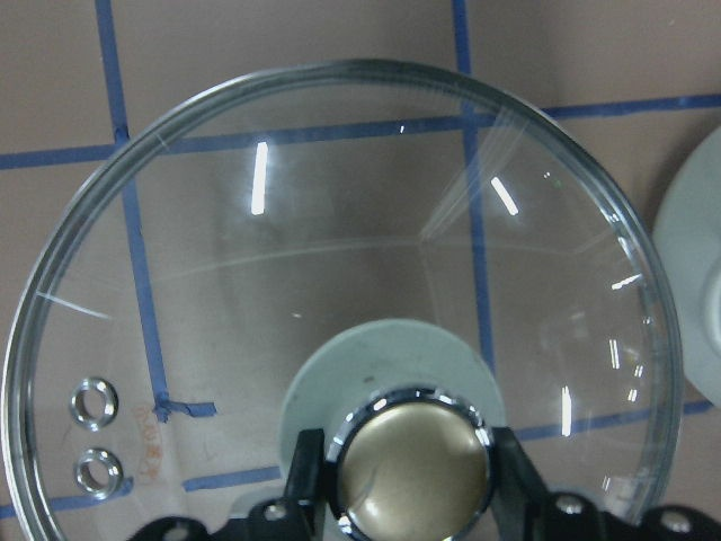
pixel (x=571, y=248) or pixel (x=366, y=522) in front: pixel (x=366, y=522)
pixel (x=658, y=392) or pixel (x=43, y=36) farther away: pixel (x=43, y=36)
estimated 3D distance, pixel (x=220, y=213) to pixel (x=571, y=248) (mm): 247
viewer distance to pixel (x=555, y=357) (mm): 398
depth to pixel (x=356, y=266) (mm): 373
